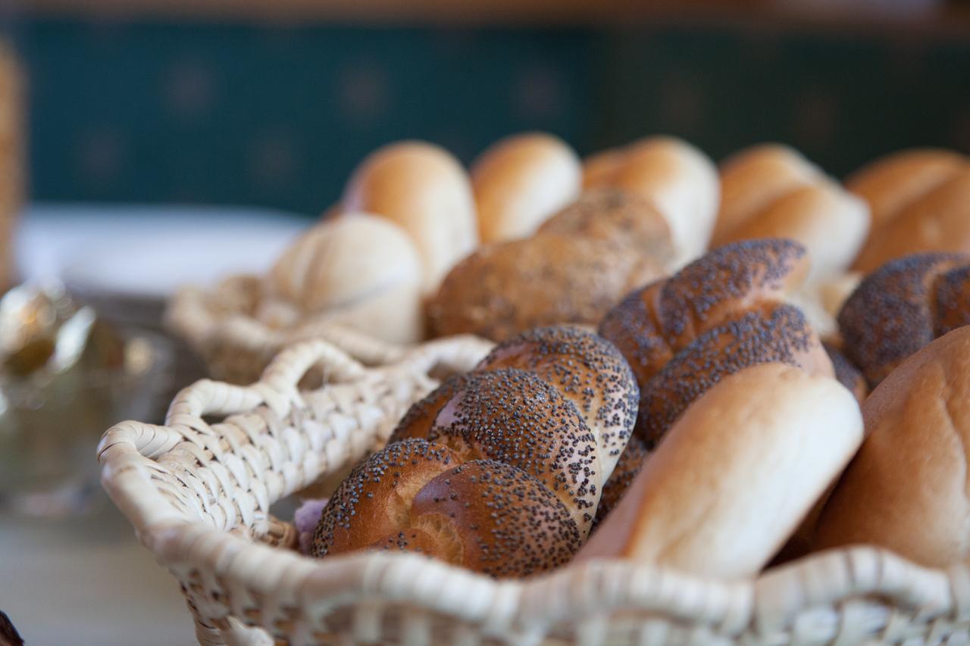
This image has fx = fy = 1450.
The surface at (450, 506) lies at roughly 21.4 inches from the camera.
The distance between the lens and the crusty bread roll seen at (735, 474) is 19.4 inches.
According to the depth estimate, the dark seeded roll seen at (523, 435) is 22.4 inches from the camera.
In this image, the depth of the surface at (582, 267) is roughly 29.7 inches.
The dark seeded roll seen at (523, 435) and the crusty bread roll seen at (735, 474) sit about 4.1 inches from each other.
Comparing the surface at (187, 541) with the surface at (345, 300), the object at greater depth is the surface at (345, 300).
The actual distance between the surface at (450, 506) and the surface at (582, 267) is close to 9.5 inches.
